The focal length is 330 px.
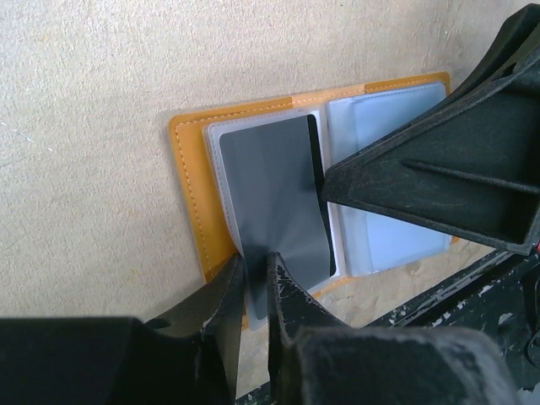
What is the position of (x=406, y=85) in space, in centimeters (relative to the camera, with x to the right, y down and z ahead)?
(7.4, -6.7, 18.3)

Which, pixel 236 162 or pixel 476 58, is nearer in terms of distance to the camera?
pixel 236 162

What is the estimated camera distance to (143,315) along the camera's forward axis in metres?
0.139

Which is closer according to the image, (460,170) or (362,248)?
(460,170)

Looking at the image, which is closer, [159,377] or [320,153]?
[159,377]

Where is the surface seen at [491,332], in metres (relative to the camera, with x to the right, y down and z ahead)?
(0.171, 0.100, 0.255)

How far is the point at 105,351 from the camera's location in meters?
0.031

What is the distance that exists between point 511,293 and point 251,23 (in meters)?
0.276

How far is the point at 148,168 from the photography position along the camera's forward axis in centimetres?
13.1

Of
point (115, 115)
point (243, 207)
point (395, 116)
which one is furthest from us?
point (395, 116)

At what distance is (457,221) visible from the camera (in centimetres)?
13.1

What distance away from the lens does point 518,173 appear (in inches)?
4.85

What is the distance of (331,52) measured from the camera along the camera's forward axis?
0.524 feet

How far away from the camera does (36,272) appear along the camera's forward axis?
12.0 centimetres

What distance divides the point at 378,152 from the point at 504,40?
0.081 meters

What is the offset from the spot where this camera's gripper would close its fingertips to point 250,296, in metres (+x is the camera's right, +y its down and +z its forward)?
(-0.003, 0.019, 0.008)

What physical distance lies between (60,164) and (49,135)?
0.011 metres

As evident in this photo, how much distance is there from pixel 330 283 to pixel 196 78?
0.401 ft

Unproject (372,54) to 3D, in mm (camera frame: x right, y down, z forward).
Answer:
(51, -79, 170)

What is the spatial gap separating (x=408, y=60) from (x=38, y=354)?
0.204 metres

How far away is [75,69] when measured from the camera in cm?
11.6

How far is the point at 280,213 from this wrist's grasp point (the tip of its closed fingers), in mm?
25

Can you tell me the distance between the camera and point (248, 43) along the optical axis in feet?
0.463

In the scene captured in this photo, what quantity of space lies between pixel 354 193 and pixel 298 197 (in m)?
0.030

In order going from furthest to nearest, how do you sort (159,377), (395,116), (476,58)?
(476,58), (395,116), (159,377)

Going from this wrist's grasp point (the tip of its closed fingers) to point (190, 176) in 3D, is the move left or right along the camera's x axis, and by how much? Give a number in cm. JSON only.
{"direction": "left", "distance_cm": 2.7}

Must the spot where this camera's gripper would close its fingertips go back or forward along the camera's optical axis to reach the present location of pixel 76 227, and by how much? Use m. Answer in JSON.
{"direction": "back", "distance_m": 0.025}
